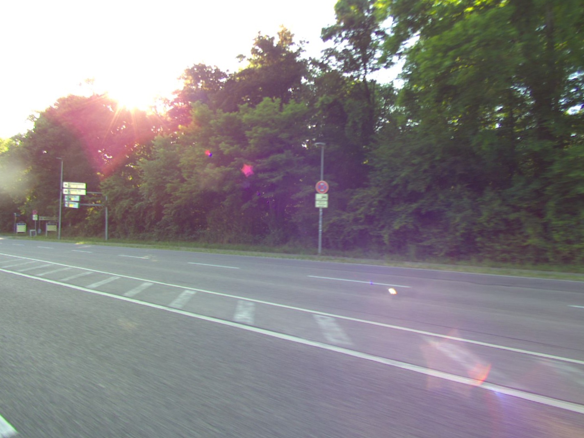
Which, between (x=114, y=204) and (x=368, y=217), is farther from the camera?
(x=114, y=204)

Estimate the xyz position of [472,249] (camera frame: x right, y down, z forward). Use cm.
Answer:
(706, 116, 1605)

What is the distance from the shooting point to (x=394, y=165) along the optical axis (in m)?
18.4

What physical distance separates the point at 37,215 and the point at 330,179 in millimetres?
43976

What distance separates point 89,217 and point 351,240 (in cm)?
3508

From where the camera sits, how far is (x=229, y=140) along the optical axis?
23.2 metres

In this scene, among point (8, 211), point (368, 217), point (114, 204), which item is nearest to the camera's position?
point (368, 217)

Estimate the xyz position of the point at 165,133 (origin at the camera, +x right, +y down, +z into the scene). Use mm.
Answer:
(-11364, -7444, 36634)

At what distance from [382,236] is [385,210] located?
1.13m

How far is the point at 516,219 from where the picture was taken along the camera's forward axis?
15.0 m

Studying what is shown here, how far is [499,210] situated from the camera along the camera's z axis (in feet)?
50.4

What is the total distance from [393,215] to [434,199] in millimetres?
1968

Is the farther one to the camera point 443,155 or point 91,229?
point 91,229

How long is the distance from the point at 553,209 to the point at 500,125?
8.37m

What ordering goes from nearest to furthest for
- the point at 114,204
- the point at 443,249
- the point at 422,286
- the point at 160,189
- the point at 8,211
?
the point at 422,286 < the point at 443,249 < the point at 160,189 < the point at 114,204 < the point at 8,211

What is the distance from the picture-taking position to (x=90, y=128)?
4201 centimetres

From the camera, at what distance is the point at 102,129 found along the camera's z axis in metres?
41.5

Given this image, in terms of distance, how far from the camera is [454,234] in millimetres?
17063

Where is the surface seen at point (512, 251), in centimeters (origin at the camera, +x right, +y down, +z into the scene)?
(807, 114, 1506)

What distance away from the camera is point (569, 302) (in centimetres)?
739

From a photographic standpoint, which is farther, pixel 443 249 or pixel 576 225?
pixel 443 249

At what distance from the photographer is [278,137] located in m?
23.4

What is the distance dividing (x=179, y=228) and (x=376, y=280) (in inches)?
936
